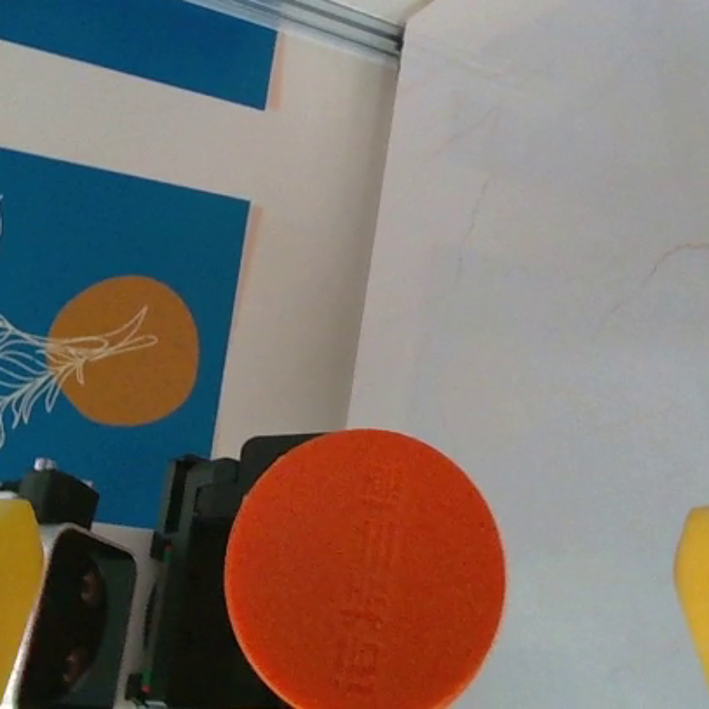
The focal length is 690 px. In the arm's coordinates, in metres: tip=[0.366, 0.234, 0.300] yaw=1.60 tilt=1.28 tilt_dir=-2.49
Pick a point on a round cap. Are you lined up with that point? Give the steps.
Round cap: at (364, 561)
Spot straight below the gripper: right of the image
Offset right in the image ≈ -0.032 m
Offset up in the image ≈ -0.002 m
Image right, in the arm's axes = (cos(yaw), sin(yaw)) = (cos(1.60), sin(1.60)) = (-0.029, 1.000)
Image up, in the arm's axes = (-sin(yaw), cos(yaw)) = (-1.000, -0.029)
Move = offset right * image right + offset up * image up = -0.032 * (-0.029, 1.000) + (-0.002) * (-1.000, -0.029) = (0.003, -0.032) m
Goal = tip + move = (0.366, 0.234) + (0.003, -0.032) = (0.369, 0.202) m
Distance to move = sqrt(0.003^2 + (-0.032)^2) = 0.032 m
Lined up (within 0.02 m)? 0.032 >= 0.02, so no
